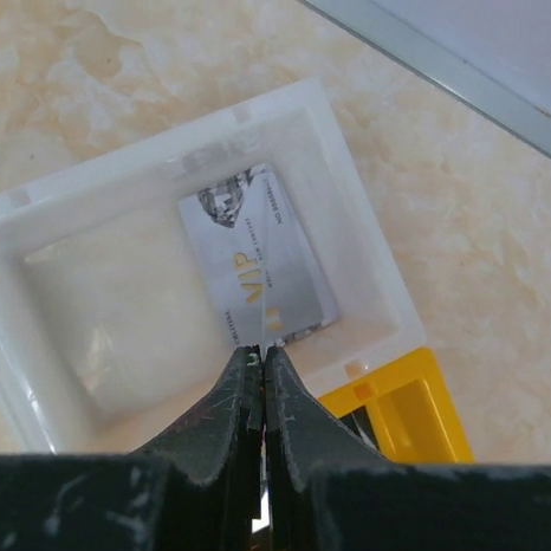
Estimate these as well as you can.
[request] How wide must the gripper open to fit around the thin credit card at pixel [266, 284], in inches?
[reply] 2.3 in.
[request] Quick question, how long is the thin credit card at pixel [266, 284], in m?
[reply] 0.093 m.
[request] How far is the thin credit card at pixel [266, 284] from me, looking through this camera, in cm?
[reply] 27.8 cm.
